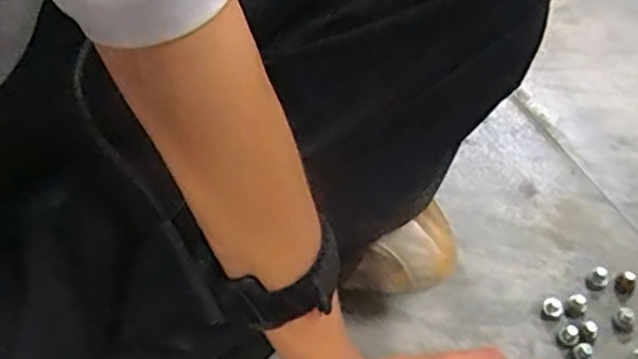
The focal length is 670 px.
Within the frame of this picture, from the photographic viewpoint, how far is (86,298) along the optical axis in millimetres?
406

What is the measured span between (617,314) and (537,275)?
0.060m

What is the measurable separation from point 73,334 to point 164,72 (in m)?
0.202

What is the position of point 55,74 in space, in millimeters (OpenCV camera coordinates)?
(-153, -61, 391)

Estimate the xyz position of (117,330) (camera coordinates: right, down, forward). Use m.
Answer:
(-0.123, 0.092, 0.414)

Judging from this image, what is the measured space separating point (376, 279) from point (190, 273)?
122 millimetres

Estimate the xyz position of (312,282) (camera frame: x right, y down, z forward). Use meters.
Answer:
(-0.003, 0.049, 0.324)

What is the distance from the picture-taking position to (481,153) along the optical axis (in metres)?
0.574

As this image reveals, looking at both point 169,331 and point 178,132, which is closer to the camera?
point 178,132

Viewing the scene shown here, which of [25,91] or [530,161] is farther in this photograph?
[530,161]

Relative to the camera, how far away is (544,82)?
61.4 centimetres

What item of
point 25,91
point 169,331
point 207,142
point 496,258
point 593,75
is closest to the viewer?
point 207,142

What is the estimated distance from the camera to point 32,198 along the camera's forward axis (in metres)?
0.394

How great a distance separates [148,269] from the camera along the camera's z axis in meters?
0.427

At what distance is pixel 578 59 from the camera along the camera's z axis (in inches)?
24.57

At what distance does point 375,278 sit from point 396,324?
57mm

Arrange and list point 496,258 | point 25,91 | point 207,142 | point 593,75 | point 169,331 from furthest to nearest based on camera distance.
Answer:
point 593,75 > point 496,258 > point 169,331 > point 25,91 > point 207,142

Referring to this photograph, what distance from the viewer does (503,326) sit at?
0.484 meters

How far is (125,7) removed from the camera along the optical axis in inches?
9.70

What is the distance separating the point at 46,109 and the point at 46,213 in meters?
0.061

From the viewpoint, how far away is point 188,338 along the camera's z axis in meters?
0.434

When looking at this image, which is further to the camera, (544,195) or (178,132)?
(544,195)

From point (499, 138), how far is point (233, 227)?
34.9cm
